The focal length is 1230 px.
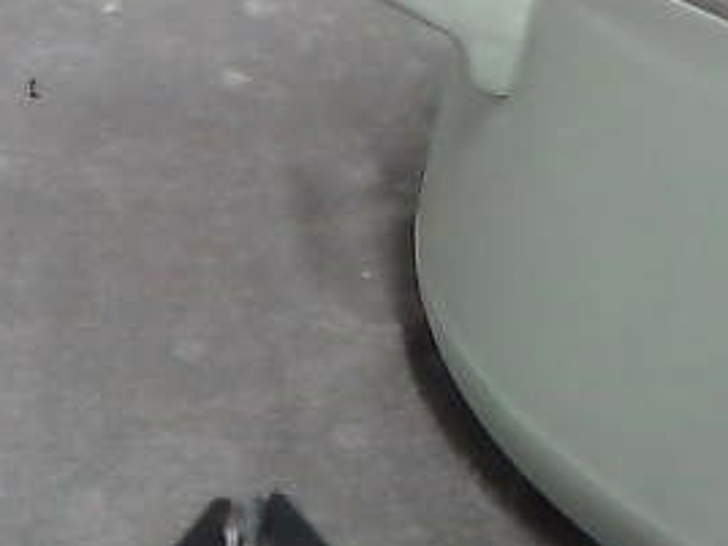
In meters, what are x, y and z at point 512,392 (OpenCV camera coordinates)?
(0.032, 0.026, 0.274)

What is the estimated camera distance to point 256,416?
1.040ft

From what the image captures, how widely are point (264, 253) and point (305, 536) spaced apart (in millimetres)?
280

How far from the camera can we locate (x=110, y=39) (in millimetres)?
499

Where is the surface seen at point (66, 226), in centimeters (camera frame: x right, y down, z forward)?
(-9.3, -1.4, 38.0)

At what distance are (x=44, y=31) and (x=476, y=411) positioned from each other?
29.0 cm

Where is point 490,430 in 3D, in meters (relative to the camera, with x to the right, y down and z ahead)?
(0.030, 0.037, 0.296)

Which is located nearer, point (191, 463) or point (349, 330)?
point (191, 463)

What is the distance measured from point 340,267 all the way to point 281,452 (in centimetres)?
8.5

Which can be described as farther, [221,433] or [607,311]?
[221,433]

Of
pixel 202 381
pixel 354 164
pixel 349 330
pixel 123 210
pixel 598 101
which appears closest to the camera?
pixel 598 101

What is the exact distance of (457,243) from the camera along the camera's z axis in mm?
294

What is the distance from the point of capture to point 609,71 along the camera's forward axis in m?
0.23

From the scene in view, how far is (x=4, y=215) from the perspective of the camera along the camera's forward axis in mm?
381

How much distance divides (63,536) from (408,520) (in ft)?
0.26

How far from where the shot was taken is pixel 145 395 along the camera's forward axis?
318mm

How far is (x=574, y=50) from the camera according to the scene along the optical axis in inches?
9.44

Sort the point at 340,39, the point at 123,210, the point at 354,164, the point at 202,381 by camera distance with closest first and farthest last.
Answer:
the point at 202,381, the point at 123,210, the point at 354,164, the point at 340,39

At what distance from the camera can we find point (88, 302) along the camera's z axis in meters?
0.35

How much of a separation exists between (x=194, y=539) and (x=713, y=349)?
0.15 metres

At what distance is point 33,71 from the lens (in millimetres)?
467

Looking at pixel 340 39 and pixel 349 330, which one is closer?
pixel 349 330

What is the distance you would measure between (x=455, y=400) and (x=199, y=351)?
70 millimetres
